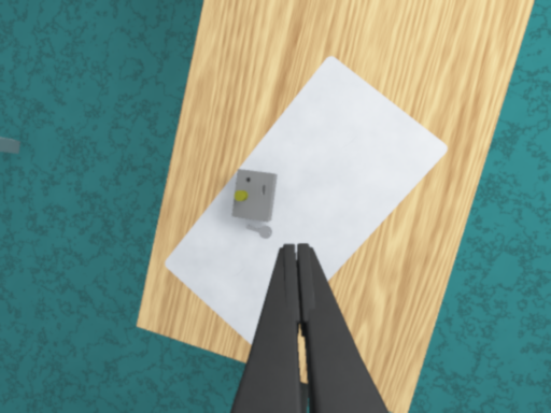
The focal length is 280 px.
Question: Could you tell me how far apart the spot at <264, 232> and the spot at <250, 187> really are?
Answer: 85 mm

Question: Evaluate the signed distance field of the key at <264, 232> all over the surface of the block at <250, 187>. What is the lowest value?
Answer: 11 mm

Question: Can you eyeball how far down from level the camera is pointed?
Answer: 81 degrees

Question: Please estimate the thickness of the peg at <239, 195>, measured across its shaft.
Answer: 18 mm

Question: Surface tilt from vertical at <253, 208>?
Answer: 90 degrees

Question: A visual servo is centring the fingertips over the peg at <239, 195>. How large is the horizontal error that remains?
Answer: 113 mm

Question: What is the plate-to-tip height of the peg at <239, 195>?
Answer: 21 mm

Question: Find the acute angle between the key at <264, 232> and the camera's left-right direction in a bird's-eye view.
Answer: 15 degrees

